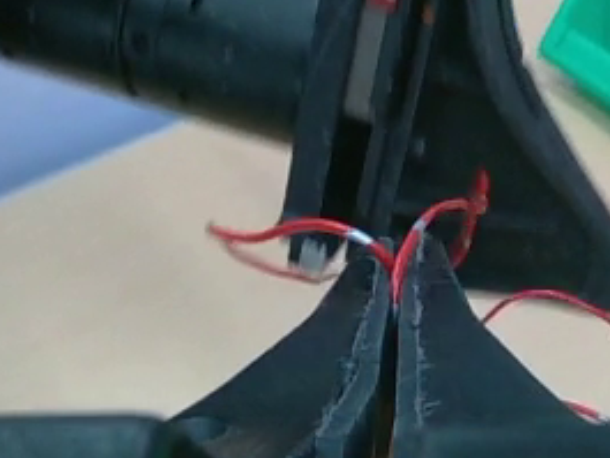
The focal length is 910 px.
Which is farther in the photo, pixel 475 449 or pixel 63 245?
pixel 63 245

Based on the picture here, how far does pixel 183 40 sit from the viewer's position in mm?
242

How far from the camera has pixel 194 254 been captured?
0.574m

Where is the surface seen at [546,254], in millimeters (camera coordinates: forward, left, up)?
(254, -69, -7)

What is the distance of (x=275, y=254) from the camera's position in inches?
22.04

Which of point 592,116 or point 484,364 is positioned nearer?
point 484,364

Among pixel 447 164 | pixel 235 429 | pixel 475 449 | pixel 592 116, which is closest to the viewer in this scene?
pixel 475 449

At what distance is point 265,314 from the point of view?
52.2cm

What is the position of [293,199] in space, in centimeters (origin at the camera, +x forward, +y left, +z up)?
(23.8, 0.2, 0.8)

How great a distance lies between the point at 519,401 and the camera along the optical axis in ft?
0.266

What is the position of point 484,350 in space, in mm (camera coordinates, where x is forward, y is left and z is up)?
(95, -19, -13)

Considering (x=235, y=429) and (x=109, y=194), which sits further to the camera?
(x=109, y=194)

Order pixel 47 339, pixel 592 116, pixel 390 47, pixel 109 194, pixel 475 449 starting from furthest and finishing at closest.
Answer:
pixel 109 194, pixel 592 116, pixel 47 339, pixel 390 47, pixel 475 449

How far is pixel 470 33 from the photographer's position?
0.223 m

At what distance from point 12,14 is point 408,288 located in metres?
0.181

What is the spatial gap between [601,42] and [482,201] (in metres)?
0.418

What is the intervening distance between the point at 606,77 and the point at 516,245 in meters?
0.348

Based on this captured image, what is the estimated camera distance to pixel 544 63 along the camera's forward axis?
64.9 cm

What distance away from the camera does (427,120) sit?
24.1 centimetres

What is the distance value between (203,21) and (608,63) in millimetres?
395

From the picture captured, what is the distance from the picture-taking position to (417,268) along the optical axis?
0.415 feet

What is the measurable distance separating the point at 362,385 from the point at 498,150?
0.164 metres

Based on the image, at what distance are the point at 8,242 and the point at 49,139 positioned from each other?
0.124m
